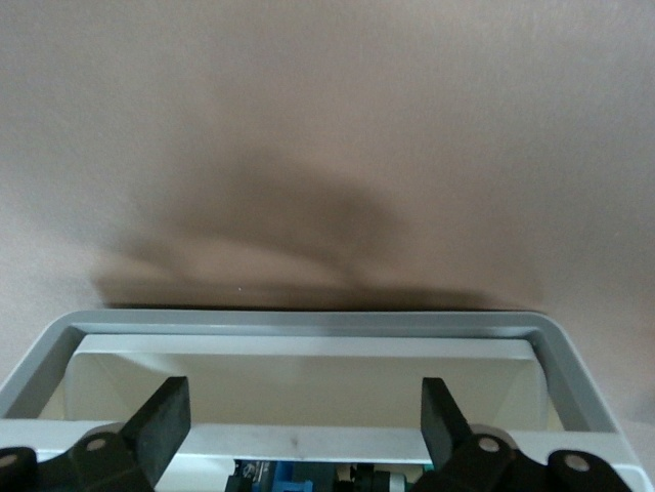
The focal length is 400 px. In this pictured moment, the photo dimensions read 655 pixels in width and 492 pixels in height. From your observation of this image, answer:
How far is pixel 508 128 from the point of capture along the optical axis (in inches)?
6.21

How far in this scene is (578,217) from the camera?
181mm

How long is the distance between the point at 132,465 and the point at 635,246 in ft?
0.730

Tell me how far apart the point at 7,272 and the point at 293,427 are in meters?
0.194

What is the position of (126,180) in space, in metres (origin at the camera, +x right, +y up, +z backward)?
(-0.096, 0.033, -0.185)

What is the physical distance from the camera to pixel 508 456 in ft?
0.328

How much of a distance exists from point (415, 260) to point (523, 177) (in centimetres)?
6.4

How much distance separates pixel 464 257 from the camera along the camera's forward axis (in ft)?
0.659

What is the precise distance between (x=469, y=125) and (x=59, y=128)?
0.567 feet

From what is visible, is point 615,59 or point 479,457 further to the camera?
point 615,59

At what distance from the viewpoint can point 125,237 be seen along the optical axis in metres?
0.206

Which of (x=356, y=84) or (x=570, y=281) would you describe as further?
(x=570, y=281)

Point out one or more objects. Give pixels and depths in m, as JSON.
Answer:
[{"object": "drawer", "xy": [308, 324], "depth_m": 0.221}]

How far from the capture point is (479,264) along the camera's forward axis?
203 mm

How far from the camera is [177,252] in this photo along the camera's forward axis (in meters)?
0.211

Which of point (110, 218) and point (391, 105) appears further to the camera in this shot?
point (110, 218)

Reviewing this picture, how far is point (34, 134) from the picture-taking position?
6.80 inches

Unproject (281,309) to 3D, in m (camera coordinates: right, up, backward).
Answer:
(-0.029, -0.035, -0.235)
